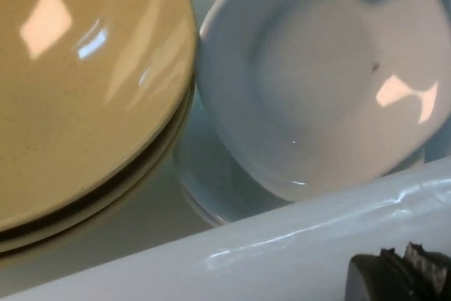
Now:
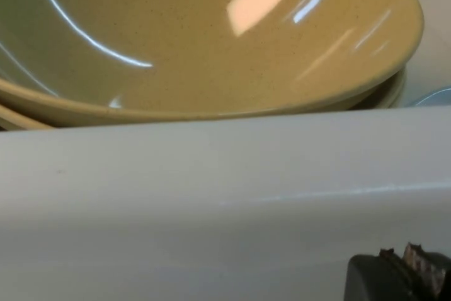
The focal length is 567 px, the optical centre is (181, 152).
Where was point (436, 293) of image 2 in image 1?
on the gripper
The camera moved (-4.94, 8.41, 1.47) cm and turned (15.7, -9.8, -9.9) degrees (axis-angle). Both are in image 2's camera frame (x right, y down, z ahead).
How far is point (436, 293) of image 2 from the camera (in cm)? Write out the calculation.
Same point in image 1: it moves with the camera, so can't triangulate
Depth by eye ≈ 10.0 cm
